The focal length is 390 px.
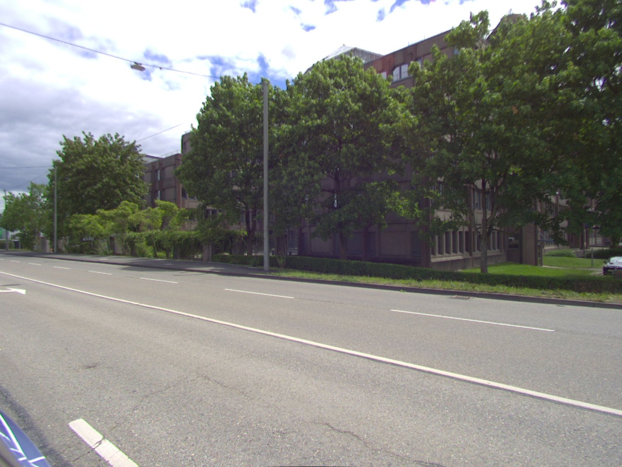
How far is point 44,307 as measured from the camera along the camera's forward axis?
29.7 ft

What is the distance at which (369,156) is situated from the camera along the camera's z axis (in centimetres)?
1914

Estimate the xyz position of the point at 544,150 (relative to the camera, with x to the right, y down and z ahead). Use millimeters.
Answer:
(8538, -2938, 14143)

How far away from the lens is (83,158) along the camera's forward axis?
146 ft

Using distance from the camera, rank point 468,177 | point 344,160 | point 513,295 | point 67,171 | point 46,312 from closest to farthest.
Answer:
point 46,312 < point 513,295 < point 468,177 < point 344,160 < point 67,171

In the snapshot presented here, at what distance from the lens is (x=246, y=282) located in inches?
593

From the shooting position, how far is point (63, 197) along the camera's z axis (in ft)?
154

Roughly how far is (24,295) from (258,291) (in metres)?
6.62

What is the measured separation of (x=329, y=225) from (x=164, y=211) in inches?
632

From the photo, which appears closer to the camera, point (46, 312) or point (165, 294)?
point (46, 312)

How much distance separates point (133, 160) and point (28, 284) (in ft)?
126

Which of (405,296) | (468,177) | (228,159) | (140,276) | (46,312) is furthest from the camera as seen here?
(228,159)

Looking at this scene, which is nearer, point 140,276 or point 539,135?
point 539,135

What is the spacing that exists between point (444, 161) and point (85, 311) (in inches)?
518

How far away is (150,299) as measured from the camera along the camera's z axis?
1038 cm

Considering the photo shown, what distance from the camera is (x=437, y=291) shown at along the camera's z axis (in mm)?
11106

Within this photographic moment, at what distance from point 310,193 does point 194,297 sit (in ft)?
30.5

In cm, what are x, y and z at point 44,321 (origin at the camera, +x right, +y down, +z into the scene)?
(-506, 162, 739)

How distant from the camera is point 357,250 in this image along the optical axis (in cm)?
3164

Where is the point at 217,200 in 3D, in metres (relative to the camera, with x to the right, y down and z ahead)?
(-5.57, -1.93, 23.31)

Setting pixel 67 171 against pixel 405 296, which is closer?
pixel 405 296

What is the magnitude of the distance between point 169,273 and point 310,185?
28.1ft

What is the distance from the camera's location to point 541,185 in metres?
14.4
